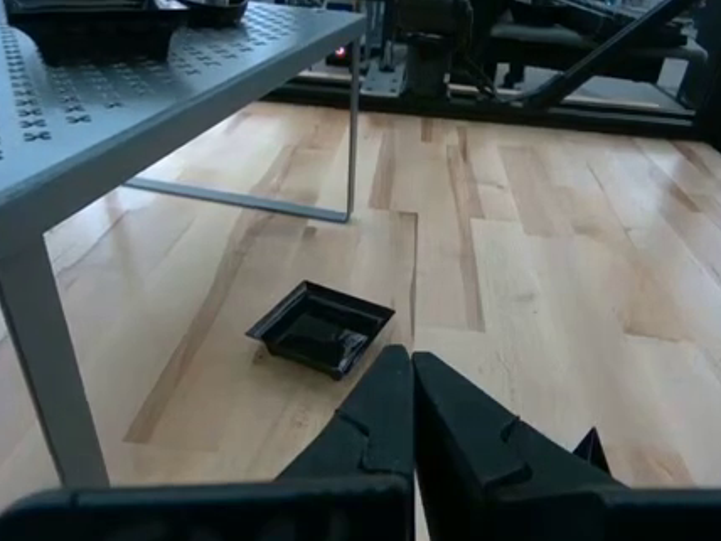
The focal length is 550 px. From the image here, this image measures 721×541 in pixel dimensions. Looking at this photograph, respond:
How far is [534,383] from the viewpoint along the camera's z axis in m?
0.33

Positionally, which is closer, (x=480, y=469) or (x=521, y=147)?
(x=480, y=469)

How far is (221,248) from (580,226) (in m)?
0.33

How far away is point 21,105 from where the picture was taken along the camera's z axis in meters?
0.18

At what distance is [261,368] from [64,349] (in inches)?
6.95

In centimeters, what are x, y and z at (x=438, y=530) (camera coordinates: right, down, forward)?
(1.2, 3.9, 8.1)

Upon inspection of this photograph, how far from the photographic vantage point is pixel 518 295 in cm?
40.7

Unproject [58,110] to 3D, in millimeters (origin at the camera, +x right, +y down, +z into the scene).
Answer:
(-97, -51, 175)

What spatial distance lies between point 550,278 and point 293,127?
0.39m

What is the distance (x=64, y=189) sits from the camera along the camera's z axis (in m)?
0.14

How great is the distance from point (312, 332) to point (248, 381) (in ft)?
0.18

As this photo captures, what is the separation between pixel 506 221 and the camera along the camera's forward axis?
50.9 centimetres

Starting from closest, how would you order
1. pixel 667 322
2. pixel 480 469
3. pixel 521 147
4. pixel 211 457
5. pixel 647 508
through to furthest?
1. pixel 647 508
2. pixel 480 469
3. pixel 211 457
4. pixel 667 322
5. pixel 521 147

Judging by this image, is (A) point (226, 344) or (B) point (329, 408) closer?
(B) point (329, 408)

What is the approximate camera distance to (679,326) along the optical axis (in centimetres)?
38.6

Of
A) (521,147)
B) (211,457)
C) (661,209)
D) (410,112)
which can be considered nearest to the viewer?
(211,457)

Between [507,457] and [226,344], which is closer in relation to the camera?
[507,457]

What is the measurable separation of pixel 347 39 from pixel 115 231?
241 mm

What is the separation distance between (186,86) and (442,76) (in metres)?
0.67

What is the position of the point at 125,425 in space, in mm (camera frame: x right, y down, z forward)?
(-121, 80, 280)

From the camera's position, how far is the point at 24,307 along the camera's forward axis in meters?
0.13

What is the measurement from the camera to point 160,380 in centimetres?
31.0

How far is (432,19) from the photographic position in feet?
2.24
